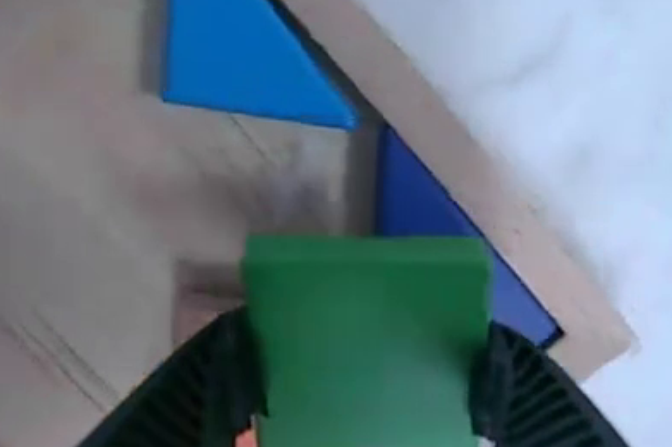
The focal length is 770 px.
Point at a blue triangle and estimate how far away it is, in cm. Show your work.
Location: (236, 57)
Opposite edges: (165, 86), (272, 5)
Size in the image = sqrt((272 - 165)^2 + (86 - 5)^2) = 134 px
Real size ≈ 2.2 cm
Distance = focal length * real size / size in the image = 770 * 2.2 / 134 = 12.6 cm
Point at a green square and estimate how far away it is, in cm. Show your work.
Location: (368, 324)
Opposite edges: (257, 344), (482, 346)
Size in the image = sqrt((482 - 257)^2 + (346 - 344)^2) = 225 px
Real size ≈ 3.6 cm
Distance = focal length * real size / size in the image = 770 * 3.6 / 225 = 12.3 cm
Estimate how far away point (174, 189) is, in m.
0.139
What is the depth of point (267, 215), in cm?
14.0
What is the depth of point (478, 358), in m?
0.122
